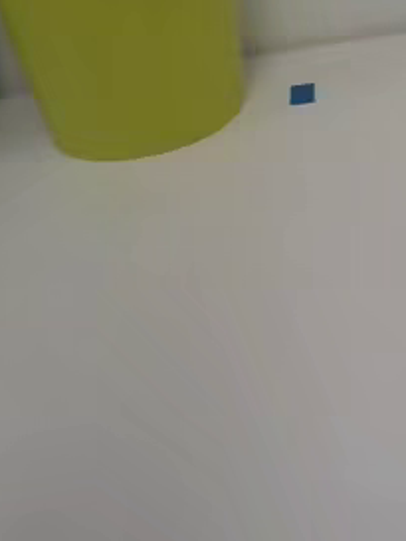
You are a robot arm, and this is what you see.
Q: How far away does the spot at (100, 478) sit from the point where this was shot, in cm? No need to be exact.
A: About 32 centimetres from the camera.
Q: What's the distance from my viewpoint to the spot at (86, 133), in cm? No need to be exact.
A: That's 55 centimetres.
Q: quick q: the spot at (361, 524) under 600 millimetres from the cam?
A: yes
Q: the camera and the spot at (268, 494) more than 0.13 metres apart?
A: yes
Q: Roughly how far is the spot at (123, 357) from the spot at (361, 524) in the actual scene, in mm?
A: Roughly 140 millimetres.
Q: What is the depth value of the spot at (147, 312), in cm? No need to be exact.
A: The camera is 40 centimetres from the spot at (147, 312).
